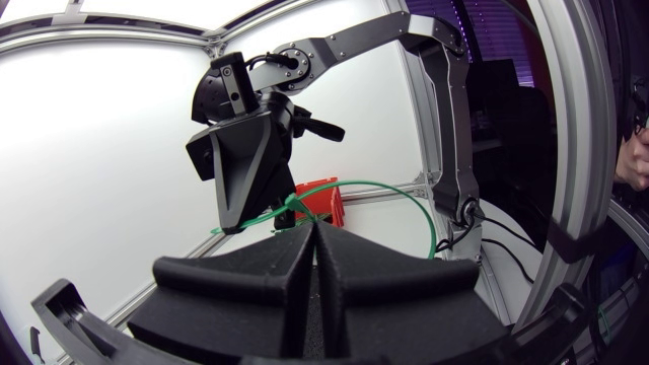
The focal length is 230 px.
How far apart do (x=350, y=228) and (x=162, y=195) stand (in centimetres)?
58.2

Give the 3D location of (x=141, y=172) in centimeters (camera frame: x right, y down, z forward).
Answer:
(-50.4, 2.2, 53.0)

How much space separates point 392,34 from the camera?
26.7 centimetres

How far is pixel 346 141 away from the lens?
2.610ft

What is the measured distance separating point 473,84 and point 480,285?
1823mm

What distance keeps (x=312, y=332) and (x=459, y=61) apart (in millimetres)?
485

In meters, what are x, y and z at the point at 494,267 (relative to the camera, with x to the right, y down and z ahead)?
(0.328, 0.186, 0.294)

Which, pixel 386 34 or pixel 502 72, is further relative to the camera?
pixel 502 72

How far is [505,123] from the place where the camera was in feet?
3.30

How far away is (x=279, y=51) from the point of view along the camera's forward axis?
9.51 inches

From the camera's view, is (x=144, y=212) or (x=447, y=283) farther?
(x=144, y=212)

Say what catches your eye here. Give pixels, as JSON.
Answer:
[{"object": "tie", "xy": [385, 185]}]

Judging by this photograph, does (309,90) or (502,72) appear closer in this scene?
(309,90)

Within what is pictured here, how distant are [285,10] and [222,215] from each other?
0.84 meters

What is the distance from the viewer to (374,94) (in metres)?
0.72

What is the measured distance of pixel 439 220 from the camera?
508 millimetres

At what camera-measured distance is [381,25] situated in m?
0.26

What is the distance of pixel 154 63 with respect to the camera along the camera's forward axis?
58.2cm
